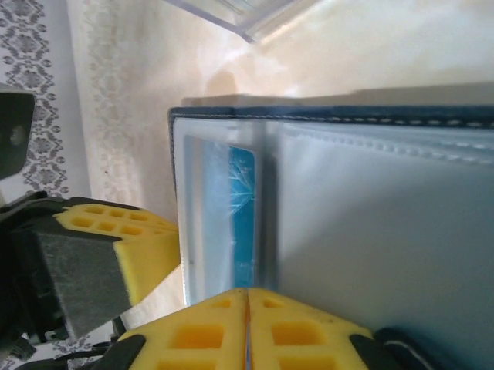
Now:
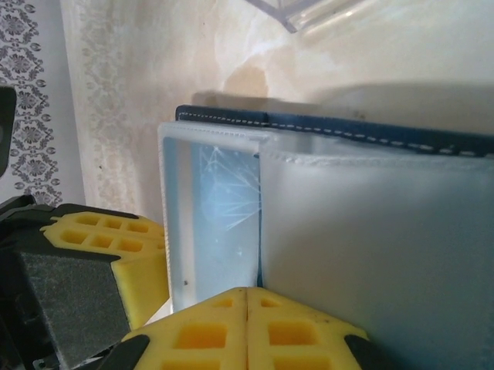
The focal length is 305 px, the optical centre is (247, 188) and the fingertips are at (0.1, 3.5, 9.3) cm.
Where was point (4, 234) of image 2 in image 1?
[22, 220]
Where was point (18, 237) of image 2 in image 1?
[34, 222]
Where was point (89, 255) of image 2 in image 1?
[95, 236]
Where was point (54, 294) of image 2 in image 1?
[64, 270]
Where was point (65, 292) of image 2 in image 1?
[74, 268]
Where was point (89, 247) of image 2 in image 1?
[95, 230]
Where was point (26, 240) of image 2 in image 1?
[41, 224]
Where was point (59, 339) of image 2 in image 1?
[69, 311]
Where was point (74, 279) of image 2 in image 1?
[82, 256]
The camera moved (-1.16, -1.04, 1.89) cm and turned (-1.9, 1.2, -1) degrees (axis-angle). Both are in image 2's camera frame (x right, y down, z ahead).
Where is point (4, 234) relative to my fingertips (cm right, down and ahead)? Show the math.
In image 1: (22, 220)
Lens distortion: small
With the camera's turn undone = (22, 220) rotated by (1.9, -1.2, 1) degrees = (12, 206)
Disparity in y = 206 - 234 = -28 px
Pixels from centre = 206 - 188 = 18 px
Depth = (focal length × move down - pixels from centre × move ahead) / disparity = (305 × (-1.04) - 18 × 1.89) / (-28) = (-317.2 - 34.02) / (-28) = -351.22 / (-28) = 12.5 cm
Right of the camera = (x - centre x) × depth / focal length = (4 - 247) × 12.5 / 305 = -10.0 cm
Down from the camera = (y - centre y) × depth / focal length = (234 - 188) × 12.5 / 305 = 1.9 cm
Offset = (right, down, depth) - fingertips = (-10.0, 1.9, 12.5) - (0.1, 3.5, 9.3) = (-10.1, -1.6, 3.2) cm
Between the fingers? no
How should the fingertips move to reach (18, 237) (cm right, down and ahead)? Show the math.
In image 1: (34, 222)
Lens distortion: small
With the camera's turn undone = (34, 222) rotated by (1.9, -1.2, 1) degrees = (25, 208)
Disparity in y = 208 - 237 = -29 px
Pixels from centre = 208 - 188 = 20 px
Depth = (focal length × move down - pixels from centre × move ahead) / disparity = (305 × (-1.04) - 20 × 1.89) / (-29) = (-317.2 - 37.8) / (-29) = -355 / (-29) = 12.2 cm
Right of the camera = (x - centre x) × depth / focal length = (18 - 247) × 12.2 / 305 = -9.2 cm
Down from the camera = (y - centre y) × depth / focal length = (237 - 188) × 12.2 / 305 = 2.0 cm
Offset = (right, down, depth) - fingertips = (-9.2, 2.0, 12.2) - (0.1, 3.5, 9.3) = (-9.3, -1.5, 2.9) cm
Between the fingers? no
